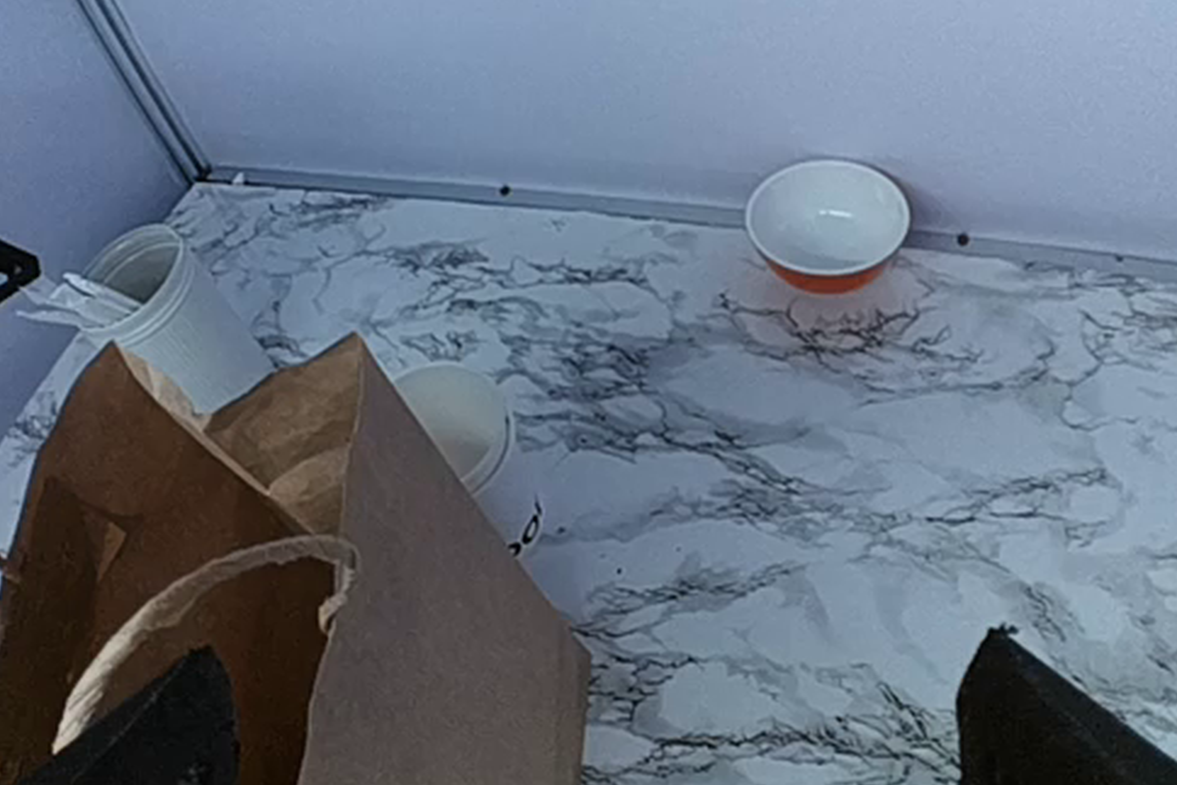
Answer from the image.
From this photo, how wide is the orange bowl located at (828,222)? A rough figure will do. 5 in
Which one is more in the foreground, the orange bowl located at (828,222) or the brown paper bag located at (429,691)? The brown paper bag
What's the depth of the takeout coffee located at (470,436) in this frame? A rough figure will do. 17 in
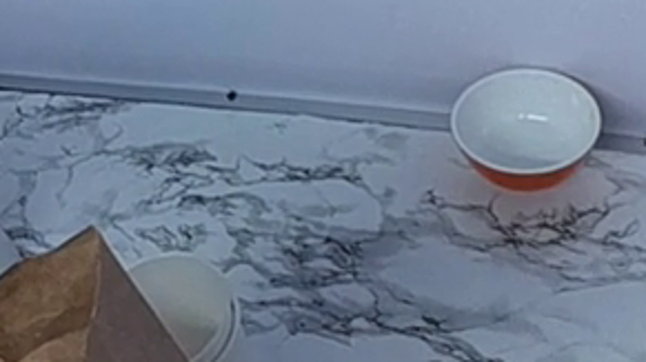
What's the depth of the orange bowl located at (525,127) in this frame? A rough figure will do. 24 in
